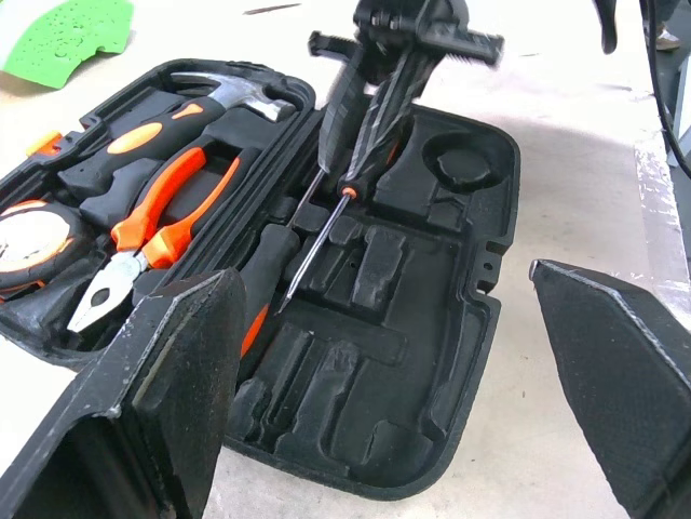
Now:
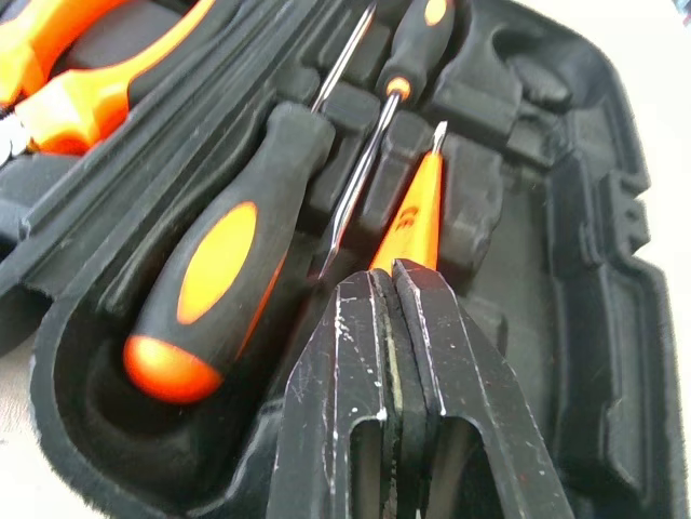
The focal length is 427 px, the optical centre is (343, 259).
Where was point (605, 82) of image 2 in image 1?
[510, 163]
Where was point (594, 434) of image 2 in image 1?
[433, 403]
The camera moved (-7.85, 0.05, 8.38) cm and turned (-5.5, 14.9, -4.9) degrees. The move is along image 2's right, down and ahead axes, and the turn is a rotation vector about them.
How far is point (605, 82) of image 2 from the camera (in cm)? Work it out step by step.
Match in image 1: (510, 163)
Lens distortion: small
Corrected for the turn = (510, 163) rotated by (5.5, -14.9, 4.9) degrees = (403, 136)
Disparity in x = 403 - 605 = -202 px
Pixels from centre = 403 - 343 = 60 px
Depth = (focal length * move right - pixels from centre * move ahead) / disparity = (427 * (-7.85) - 60 * 8.38) / (-202) = (-3351.95 - 502.8) / (-202) = -3854.75 / (-202) = 19.1 cm
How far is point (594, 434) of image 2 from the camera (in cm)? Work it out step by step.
Match in image 1: (433, 403)
Lens distortion: small
Corrected for the turn = (433, 403) rotated by (5.5, -14.9, 4.9) degrees = (309, 359)
Disparity in x = 309 - 594 = -285 px
Pixels from centre = 309 - 343 = -34 px
Depth = (focal length * move right - pixels from centre * move ahead) / disparity = (427 * (-7.85) - (-34) * 8.38) / (-285) = (-3351.95 - (-284.92)) / (-285) = -3067.03 / (-285) = 10.8 cm
